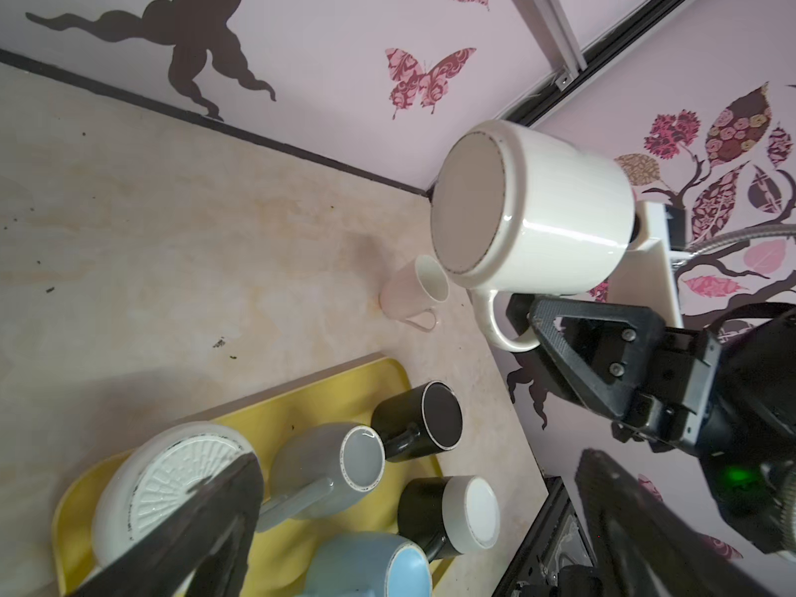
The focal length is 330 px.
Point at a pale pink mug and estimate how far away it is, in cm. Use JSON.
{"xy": [409, 290], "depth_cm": 51.5}
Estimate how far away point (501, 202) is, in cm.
14.9
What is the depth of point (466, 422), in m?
0.612
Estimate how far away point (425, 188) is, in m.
0.937
